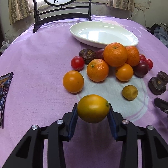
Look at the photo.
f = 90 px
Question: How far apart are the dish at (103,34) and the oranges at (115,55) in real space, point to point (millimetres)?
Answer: 228 millimeters

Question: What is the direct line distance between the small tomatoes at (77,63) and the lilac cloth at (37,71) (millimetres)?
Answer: 103 millimeters

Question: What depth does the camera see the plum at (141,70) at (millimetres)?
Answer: 166 millimeters

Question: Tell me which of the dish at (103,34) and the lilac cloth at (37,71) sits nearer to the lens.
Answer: the lilac cloth

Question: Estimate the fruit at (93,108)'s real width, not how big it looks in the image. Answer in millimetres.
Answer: 37 millimeters

